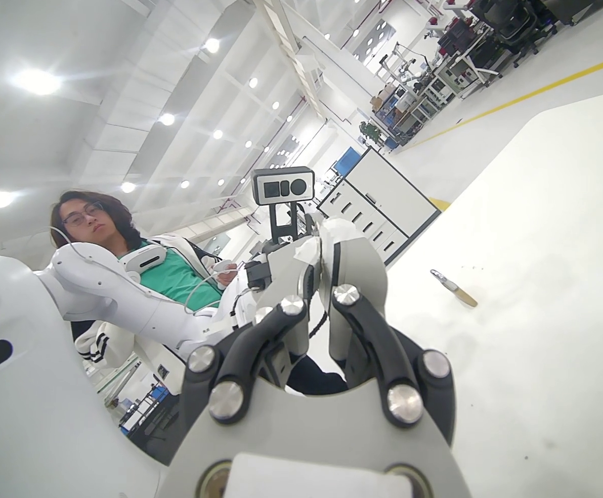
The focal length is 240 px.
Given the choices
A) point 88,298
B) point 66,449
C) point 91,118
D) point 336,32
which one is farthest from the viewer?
point 336,32

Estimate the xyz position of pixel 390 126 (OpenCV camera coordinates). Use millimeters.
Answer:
(2127, -2902, 5452)

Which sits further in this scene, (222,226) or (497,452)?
(222,226)

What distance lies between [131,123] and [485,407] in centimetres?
423.3

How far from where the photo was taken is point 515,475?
16.2 cm

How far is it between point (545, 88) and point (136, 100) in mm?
4593

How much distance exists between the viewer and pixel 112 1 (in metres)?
1.946

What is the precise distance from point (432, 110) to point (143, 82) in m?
5.693

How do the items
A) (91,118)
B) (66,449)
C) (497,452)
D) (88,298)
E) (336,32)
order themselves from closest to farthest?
(497,452) < (66,449) < (88,298) < (91,118) < (336,32)

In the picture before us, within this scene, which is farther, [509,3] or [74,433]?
[509,3]

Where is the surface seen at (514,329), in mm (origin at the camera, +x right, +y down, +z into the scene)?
(228, 87, 245)

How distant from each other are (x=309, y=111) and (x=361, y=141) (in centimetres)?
153.4

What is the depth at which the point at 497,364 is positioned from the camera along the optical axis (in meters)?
0.238

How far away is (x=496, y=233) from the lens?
1.195ft

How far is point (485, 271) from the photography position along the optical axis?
336 millimetres

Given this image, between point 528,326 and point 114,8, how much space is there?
3663mm

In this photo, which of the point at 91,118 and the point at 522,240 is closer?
the point at 522,240

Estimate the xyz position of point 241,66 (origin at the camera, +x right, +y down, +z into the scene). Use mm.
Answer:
(-1053, -3222, 3991)

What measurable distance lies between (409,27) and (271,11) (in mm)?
3977

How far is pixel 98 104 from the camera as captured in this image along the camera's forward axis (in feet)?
8.416

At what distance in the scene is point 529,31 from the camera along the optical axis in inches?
109.31

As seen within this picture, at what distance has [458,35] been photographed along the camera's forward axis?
3606 millimetres

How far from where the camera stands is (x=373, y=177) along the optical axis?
84.61 inches
